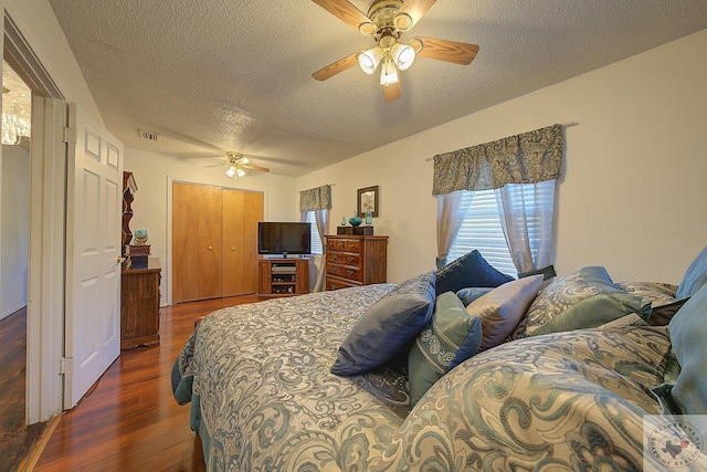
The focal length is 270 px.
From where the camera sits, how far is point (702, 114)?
160 cm

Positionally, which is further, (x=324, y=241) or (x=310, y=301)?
(x=324, y=241)

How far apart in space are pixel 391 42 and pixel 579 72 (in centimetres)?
155

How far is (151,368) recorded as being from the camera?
2.32 m

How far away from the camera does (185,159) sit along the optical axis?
4410 millimetres

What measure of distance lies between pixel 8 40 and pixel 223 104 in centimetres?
145

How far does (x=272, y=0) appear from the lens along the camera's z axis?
1422mm

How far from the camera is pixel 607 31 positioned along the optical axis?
5.21 ft

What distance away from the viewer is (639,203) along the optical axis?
1.81 meters

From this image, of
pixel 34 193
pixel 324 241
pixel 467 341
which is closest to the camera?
pixel 467 341

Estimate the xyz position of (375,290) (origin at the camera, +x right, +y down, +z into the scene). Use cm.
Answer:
(18, 45, 223)

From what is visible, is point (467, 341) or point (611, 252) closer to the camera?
point (467, 341)

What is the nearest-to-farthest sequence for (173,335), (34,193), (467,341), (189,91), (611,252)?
(467,341)
(34,193)
(611,252)
(189,91)
(173,335)

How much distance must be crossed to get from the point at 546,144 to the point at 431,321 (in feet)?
6.84

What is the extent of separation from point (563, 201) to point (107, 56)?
3.57 metres

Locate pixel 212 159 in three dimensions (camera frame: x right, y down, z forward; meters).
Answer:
(-2.33, -1.26, 4.42)

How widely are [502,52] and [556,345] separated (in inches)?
77.6

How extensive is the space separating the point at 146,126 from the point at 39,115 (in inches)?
63.7

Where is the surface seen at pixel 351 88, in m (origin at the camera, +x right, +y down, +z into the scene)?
(-0.01, -1.23, 2.24)

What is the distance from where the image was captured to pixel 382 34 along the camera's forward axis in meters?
1.47

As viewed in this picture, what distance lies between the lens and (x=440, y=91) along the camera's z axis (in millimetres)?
2252

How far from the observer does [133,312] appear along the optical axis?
2709 millimetres

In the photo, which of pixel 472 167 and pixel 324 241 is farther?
pixel 324 241
